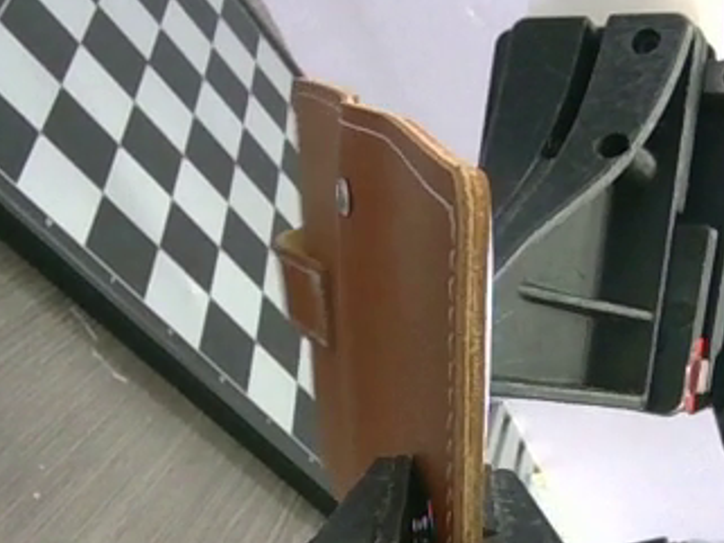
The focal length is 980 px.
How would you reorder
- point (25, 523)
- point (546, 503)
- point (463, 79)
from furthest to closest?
point (546, 503), point (463, 79), point (25, 523)

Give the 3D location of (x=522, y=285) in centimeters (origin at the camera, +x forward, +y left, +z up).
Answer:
(21.9, -3.7, -0.3)

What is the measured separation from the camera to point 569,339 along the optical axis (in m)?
0.236

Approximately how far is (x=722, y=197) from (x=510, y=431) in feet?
1.992

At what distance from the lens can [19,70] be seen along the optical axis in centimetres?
42.0

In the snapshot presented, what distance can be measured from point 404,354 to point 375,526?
0.028 metres

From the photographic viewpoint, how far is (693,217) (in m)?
0.259

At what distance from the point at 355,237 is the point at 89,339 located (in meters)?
0.294

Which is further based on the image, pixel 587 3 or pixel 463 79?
pixel 463 79

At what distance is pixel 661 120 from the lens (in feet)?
0.815

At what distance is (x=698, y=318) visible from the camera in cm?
24.4

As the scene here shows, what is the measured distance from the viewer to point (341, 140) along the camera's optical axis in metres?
0.151

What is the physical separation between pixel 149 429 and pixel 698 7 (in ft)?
0.924

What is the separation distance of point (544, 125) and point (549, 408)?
0.635 metres

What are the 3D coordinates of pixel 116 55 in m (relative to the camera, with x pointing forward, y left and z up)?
(0.493, 0.116, 0.103)

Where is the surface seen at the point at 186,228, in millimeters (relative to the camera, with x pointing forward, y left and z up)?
(480, 83, 19)

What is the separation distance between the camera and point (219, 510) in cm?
44.4

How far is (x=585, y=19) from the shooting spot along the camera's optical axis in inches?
10.23

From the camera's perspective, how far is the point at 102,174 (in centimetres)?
44.1

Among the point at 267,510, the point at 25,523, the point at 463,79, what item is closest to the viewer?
the point at 25,523

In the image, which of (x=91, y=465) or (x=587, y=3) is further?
(x=91, y=465)

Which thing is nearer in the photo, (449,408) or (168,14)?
(449,408)

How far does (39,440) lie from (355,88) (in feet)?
1.547
